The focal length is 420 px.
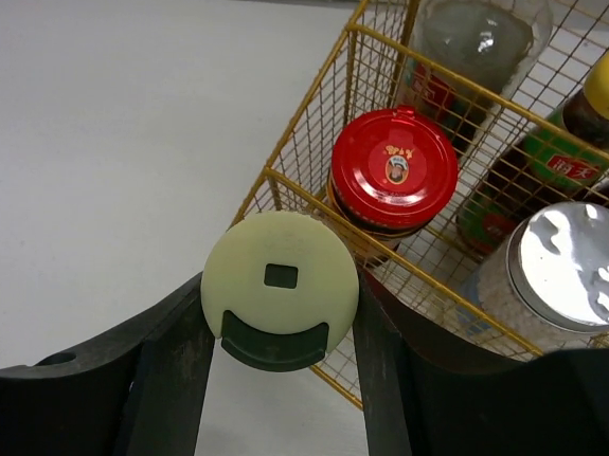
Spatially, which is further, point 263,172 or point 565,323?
point 263,172

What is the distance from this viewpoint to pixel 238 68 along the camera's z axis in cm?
46.0

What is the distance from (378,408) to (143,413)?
4.9cm

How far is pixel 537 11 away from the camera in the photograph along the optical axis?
185mm

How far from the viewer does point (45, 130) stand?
44.2 centimetres

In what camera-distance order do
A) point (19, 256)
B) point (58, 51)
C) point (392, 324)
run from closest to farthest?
1. point (392, 324)
2. point (19, 256)
3. point (58, 51)

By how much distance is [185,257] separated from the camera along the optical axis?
38.5 cm

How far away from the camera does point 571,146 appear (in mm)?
190

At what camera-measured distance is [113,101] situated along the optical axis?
0.45m

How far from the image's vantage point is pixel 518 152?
8.71 inches

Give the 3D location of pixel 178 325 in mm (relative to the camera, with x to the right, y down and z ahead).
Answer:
(-29, 23, 97)

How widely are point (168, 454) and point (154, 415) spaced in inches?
0.58

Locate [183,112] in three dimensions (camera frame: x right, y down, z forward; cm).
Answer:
(-12.9, -12.3, 44.2)

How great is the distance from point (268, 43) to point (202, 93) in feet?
0.31

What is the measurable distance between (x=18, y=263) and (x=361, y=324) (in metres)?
0.40

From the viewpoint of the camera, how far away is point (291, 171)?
0.41 metres

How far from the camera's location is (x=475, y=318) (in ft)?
0.78

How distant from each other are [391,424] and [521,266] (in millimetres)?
129

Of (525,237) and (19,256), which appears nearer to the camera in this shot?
(525,237)

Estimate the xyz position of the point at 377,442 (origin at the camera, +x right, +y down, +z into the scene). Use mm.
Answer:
(17, 49, 95)

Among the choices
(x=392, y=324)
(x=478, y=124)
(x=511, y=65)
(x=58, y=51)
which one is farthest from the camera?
(x=58, y=51)

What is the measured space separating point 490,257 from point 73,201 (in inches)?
15.03

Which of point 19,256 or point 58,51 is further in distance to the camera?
point 58,51
